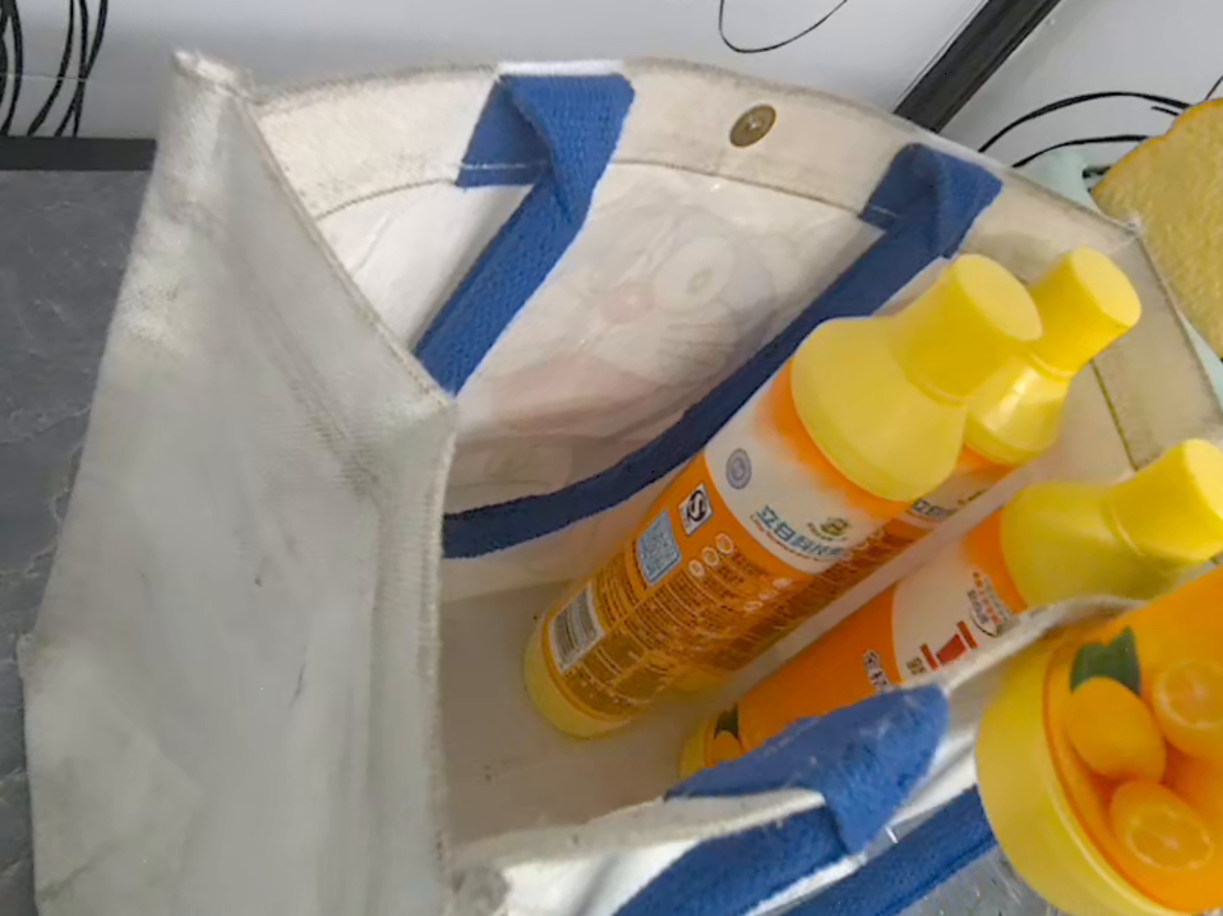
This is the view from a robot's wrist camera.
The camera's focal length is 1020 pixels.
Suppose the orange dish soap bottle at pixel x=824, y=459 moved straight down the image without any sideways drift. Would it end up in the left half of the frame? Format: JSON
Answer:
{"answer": "no"}
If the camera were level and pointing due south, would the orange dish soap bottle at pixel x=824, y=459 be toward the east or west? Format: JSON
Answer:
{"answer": "west"}
